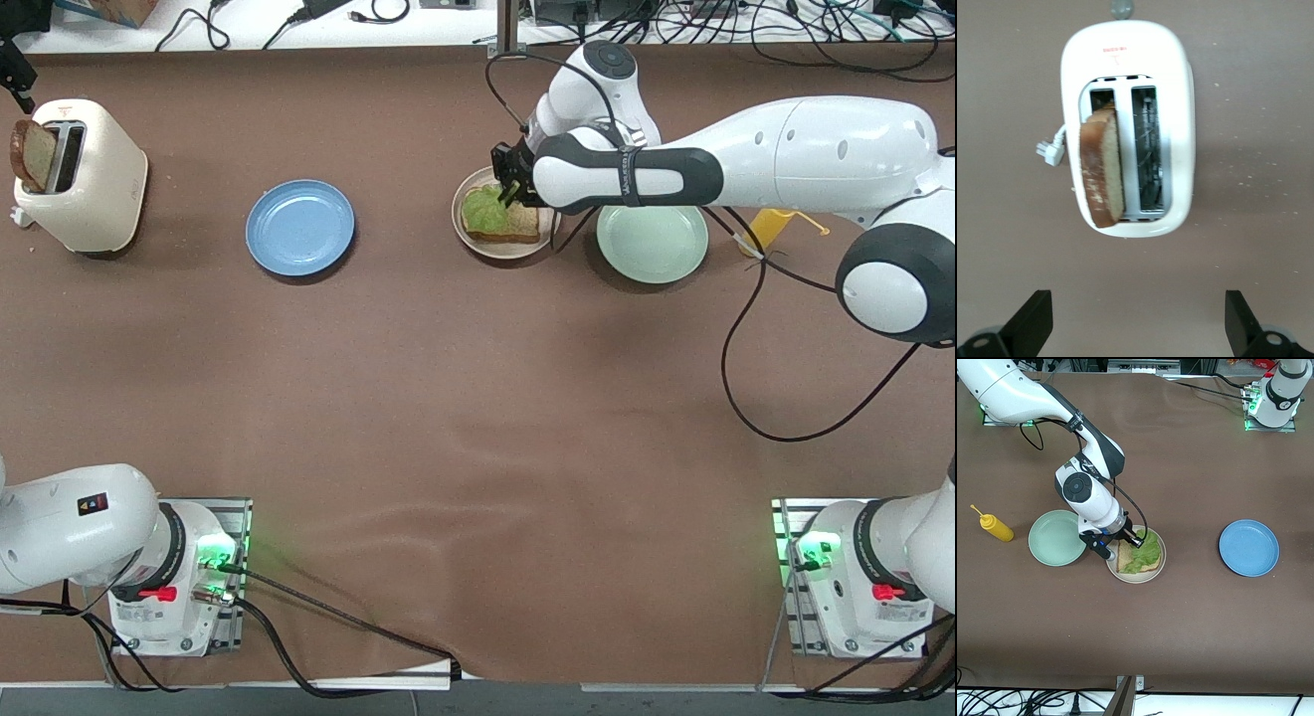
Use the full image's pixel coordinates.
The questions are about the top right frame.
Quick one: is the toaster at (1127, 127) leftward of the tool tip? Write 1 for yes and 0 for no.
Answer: 1
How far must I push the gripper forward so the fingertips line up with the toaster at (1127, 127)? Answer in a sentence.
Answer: The approach depth from the fingertips to the toaster at (1127, 127) is about 141 millimetres.
